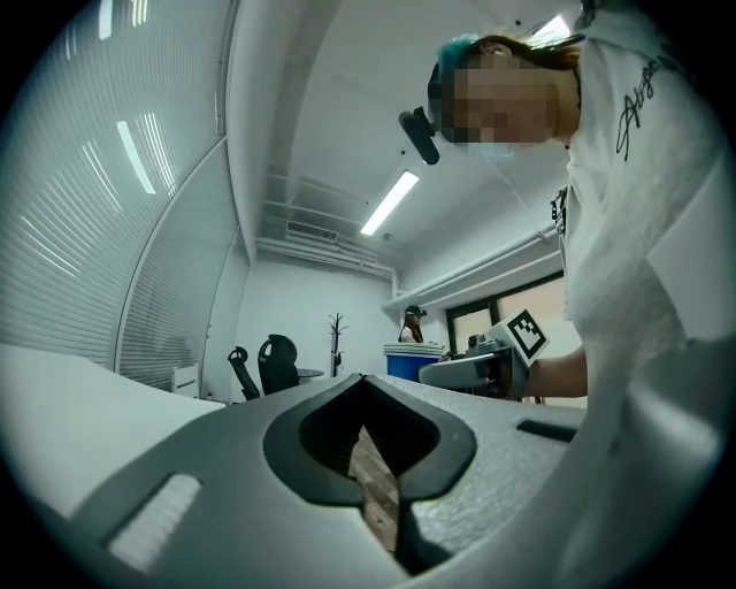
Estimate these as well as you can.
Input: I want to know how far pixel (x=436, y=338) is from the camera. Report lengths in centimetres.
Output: The distance from the camera to pixel (x=436, y=338) is 307 centimetres.
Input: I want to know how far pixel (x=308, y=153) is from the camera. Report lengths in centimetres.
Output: The distance from the camera to pixel (x=308, y=153) is 189 centimetres.
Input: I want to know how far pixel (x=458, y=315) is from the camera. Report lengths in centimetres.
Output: The distance from the camera to pixel (x=458, y=315) is 294 centimetres.
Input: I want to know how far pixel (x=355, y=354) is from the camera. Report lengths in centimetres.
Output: The distance from the camera to pixel (x=355, y=354) is 312 centimetres.
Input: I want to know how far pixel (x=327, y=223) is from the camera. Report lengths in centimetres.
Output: The distance from the camera to pixel (x=327, y=223) is 316 centimetres.
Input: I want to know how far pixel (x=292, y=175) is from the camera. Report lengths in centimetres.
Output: The distance from the camera to pixel (x=292, y=175) is 220 centimetres.
